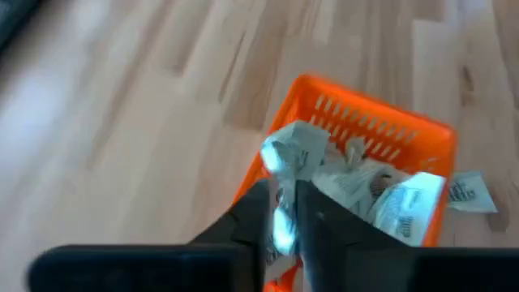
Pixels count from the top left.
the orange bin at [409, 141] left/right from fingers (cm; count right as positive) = 9.7
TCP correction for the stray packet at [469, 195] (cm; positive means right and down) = [15.8, 5.2]
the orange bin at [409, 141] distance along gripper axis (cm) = 8.3
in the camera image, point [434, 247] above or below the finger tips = below
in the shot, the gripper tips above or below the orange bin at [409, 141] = below
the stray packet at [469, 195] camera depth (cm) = 21.0
